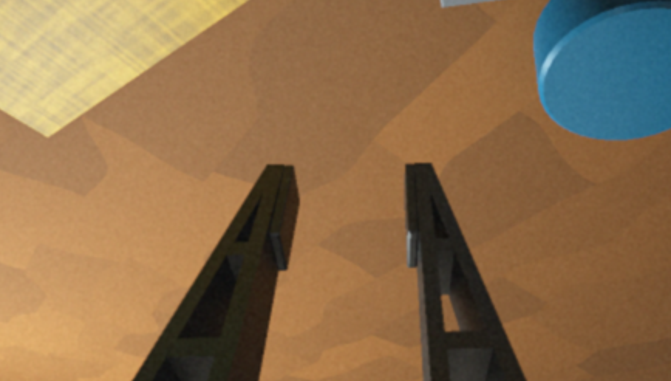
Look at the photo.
checking depth order, the cylinder at x=631, y=56 or pixel x=221, y=75 nearer the camera?
A. the cylinder at x=631, y=56
B. pixel x=221, y=75
A
Between pixel x=507, y=178 and pixel x=596, y=24, what's closest to the camera?
A. pixel x=507, y=178
B. pixel x=596, y=24
B
Judging from the image, how far is the cylinder at x=631, y=56 from pixel x=362, y=341?
A. 66.4 cm
B. 118.8 cm
C. 37.1 cm
C
depth from camera for pixel x=362, y=341
A. 26.7 cm
B. 45.6 cm
B
checking depth order, pixel x=541, y=81 or pixel x=592, y=366 nearer the camera?
A. pixel x=592, y=366
B. pixel x=541, y=81
B
What's the camera depth reading for pixel x=668, y=174?
A. 20.8 cm
B. 35.3 cm
C. 101.8 cm
D. 59.9 cm
A
